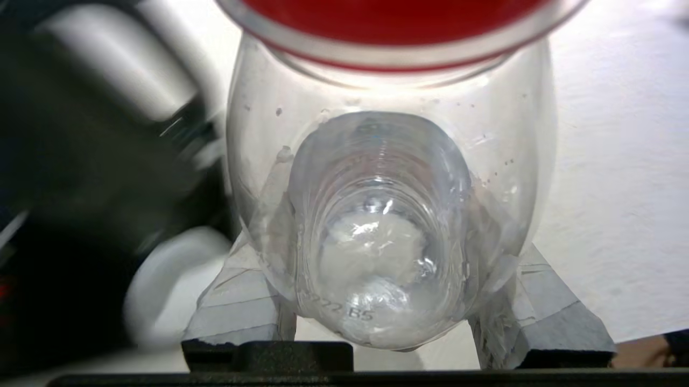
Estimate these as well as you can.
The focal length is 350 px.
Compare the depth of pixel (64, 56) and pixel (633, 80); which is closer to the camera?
pixel (64, 56)

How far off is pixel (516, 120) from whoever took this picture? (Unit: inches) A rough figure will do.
15

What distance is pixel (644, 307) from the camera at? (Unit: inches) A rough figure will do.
12

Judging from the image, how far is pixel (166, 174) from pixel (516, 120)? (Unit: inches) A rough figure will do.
14

